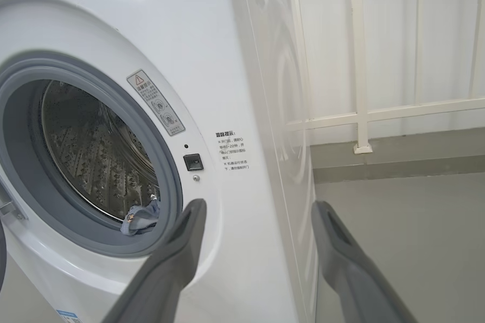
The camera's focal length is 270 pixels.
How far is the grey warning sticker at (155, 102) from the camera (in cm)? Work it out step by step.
Real size ≈ 8.0 cm
Edges: (134, 74), (179, 132)
Size in pixels = √((179 − 134)² + (132 − 74)²) = 73 px
Depth = focal length × real size ÷ size in pixels = 270 × 8.0 ÷ 73 = 29.6 cm
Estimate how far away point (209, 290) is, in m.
0.402
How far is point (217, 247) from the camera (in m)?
0.357
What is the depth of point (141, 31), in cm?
24.9
